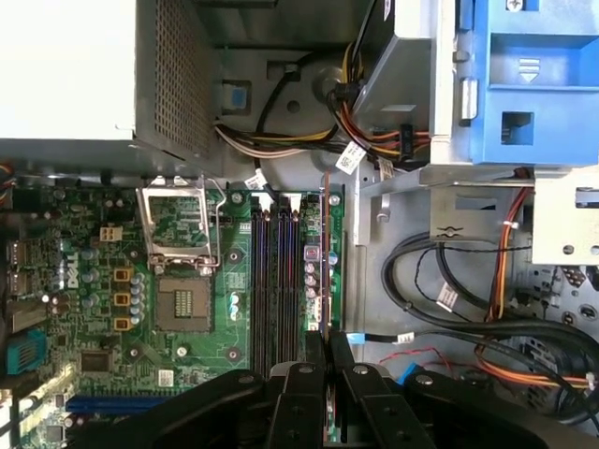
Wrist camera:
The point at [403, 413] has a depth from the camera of 87 millimeters.
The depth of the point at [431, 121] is 127 millimeters.
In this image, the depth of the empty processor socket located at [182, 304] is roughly 278 millimeters.
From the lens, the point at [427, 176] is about 144 millimeters away.
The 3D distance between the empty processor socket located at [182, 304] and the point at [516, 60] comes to 250 millimeters.
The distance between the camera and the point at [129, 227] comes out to 276 millimeters.
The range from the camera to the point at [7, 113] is 130 millimeters.
